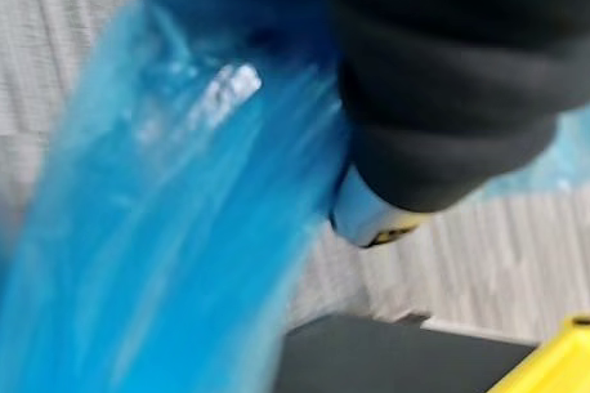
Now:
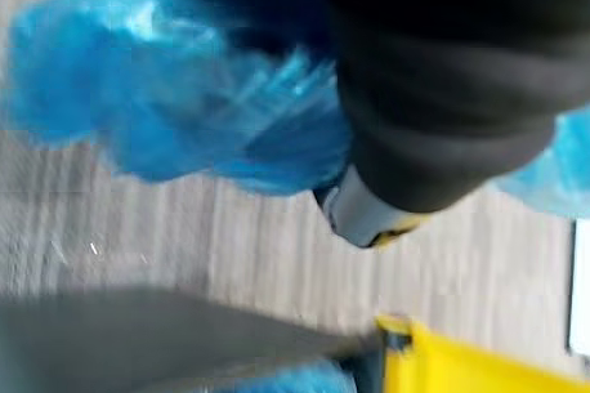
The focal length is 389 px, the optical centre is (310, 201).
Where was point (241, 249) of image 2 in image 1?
[386, 257]
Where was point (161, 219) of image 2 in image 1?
[321, 257]
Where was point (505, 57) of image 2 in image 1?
on the gripper
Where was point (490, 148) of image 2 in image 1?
on the gripper
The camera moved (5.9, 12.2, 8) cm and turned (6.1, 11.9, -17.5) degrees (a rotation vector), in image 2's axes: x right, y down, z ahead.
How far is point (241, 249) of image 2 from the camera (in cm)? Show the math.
Same point in image 1: (386, 257)
Lens distortion: small
Corrected for the turn = (386, 257) rotated by (-6.1, -11.9, 17.5) degrees = (279, 307)
Parallax in y = 307 - 249 = 58 px
Pixels from centre = 307 - 201 = 106 px
Depth = (focal length * move down - pixels from centre * move ahead) / parallax = (389 * 12.2 - 106 * 8) / 58 = (4745.8 - 848) / 58 = 3897.8 / 58 = 67.2 cm
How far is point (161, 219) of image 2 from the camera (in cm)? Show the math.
Same point in image 1: (321, 257)
Lens distortion: small
Corrected for the turn = (321, 257) rotated by (-6.1, -11.9, 17.5) degrees = (215, 289)
Parallax in y = 289 - 219 = 70 px
Pixels from centre = 289 - 201 = 88 px
Depth = (focal length * move down - pixels from centre * move ahead) / parallax = (389 * 12.2 - 88 * 8) / 70 = (4745.8 - 704) / 70 = 4041.8 / 70 = 57.7 cm
